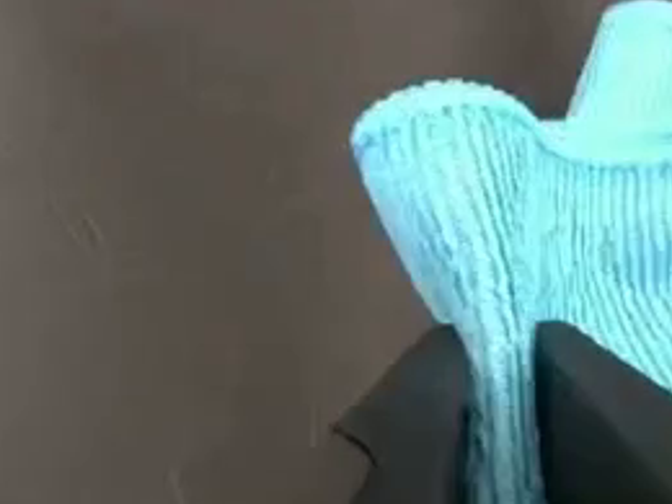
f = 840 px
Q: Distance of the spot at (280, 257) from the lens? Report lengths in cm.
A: Approx. 18.1 cm.
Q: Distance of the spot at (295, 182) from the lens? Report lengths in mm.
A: Approx. 187 mm.
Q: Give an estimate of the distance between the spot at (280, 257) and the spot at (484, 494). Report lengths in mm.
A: Approx. 94 mm.
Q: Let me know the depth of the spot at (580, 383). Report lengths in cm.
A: Approx. 8.4 cm.
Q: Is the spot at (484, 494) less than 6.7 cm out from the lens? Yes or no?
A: No.
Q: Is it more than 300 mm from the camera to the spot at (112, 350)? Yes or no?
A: No.
